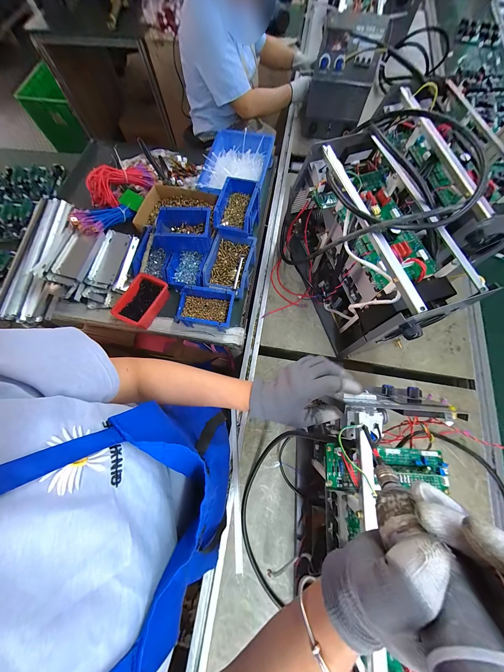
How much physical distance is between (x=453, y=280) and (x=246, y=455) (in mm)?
793

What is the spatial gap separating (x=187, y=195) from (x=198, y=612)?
1090 mm

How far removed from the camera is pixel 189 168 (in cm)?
82.5

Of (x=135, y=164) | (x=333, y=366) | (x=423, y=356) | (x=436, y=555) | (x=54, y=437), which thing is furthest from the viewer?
(x=135, y=164)

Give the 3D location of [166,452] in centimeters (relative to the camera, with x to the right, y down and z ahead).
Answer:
(-8.9, 12.0, 23.0)

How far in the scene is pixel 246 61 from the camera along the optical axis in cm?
83.7

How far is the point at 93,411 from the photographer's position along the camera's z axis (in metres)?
0.220

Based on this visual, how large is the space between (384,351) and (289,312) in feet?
0.967

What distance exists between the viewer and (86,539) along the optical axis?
0.528 feet

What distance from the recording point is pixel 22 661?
116 mm

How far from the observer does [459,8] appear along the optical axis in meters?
1.189

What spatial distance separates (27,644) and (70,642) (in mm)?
25

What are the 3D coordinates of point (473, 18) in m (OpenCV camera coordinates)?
(1.128, -1.622, 1.142)

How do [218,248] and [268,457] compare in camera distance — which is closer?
[268,457]

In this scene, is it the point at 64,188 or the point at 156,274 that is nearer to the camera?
the point at 156,274

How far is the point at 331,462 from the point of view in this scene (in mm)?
350

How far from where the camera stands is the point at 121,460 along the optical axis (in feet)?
0.696

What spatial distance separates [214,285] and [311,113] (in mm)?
785

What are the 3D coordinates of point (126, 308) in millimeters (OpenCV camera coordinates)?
(-356, -79, 634)

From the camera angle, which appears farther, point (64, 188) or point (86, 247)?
point (64, 188)

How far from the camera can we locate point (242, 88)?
0.839 meters

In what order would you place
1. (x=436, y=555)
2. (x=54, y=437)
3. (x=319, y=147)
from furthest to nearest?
1. (x=319, y=147)
2. (x=54, y=437)
3. (x=436, y=555)

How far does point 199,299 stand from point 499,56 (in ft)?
5.800
